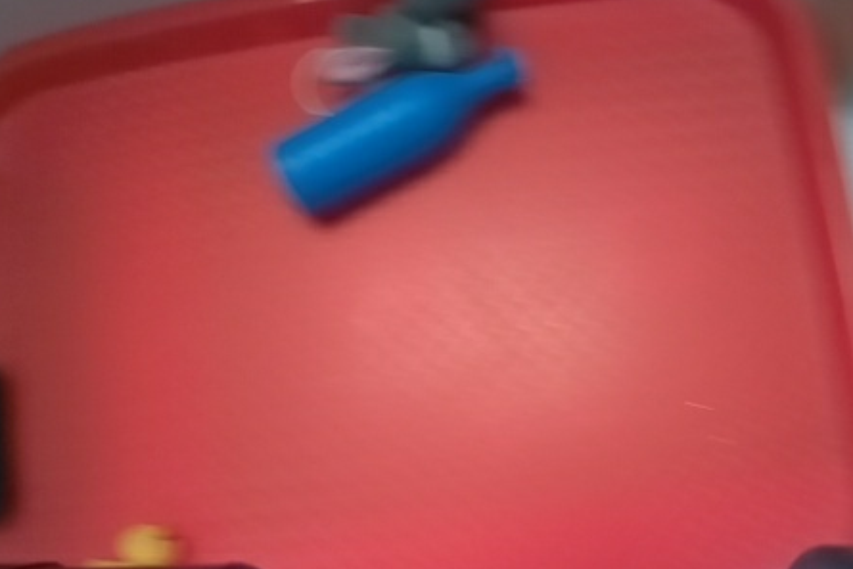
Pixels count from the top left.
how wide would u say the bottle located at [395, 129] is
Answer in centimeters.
I'd say 3.7 cm.
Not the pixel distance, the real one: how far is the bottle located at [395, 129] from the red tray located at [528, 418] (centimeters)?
My estimate is 13.8 cm.
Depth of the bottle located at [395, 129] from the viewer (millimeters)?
It's roughly 272 mm from the lens.
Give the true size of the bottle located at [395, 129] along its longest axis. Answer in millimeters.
It measures roughly 118 mm.
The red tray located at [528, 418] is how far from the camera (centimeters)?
About 27.8 cm.
